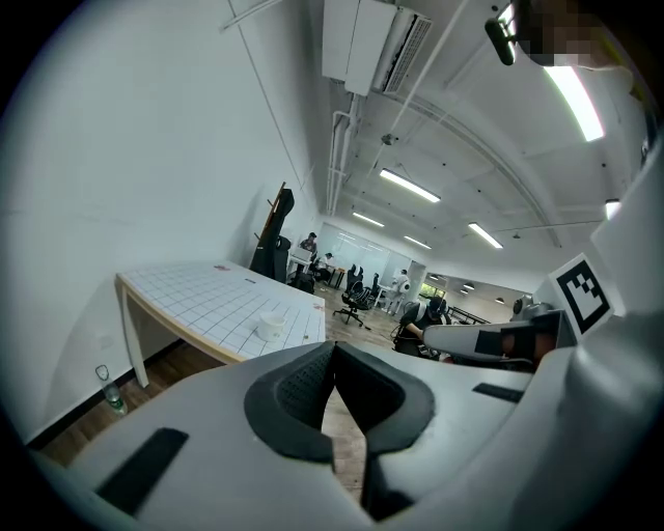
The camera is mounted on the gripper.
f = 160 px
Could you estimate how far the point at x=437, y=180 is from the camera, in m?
2.85
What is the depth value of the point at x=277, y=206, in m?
1.58
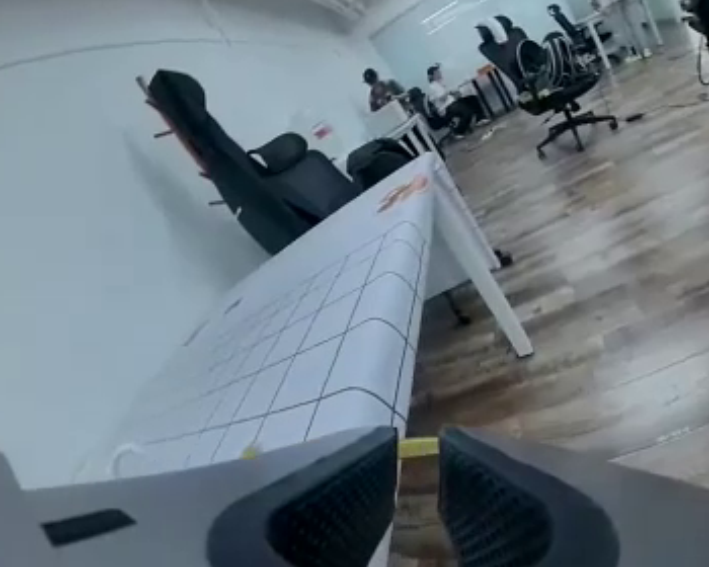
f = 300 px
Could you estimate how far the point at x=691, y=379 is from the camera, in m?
0.45
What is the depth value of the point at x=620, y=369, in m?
0.63
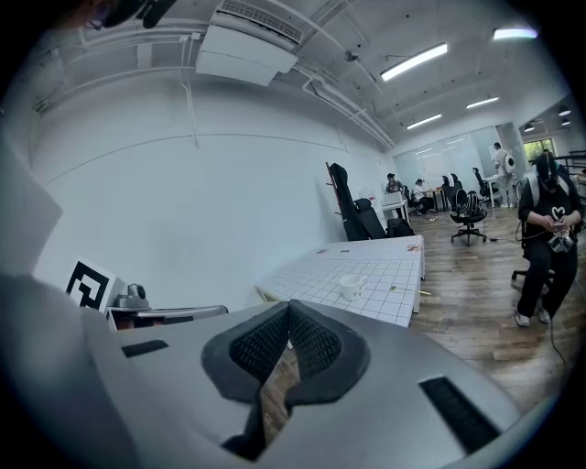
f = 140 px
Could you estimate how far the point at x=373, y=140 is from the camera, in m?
3.82
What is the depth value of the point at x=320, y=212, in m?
1.68
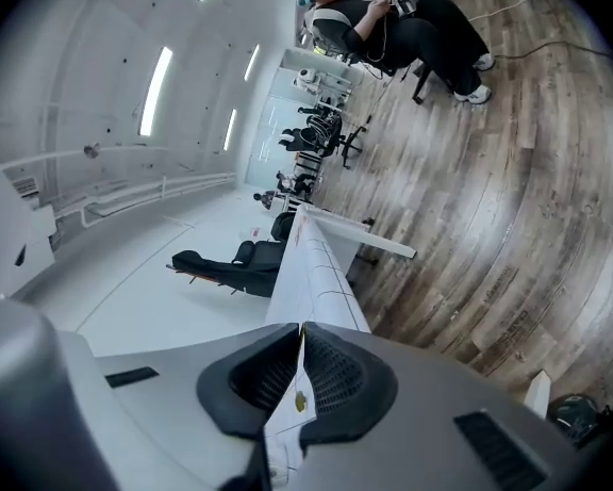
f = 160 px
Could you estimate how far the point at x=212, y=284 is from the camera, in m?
1.40
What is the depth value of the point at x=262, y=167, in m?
4.63
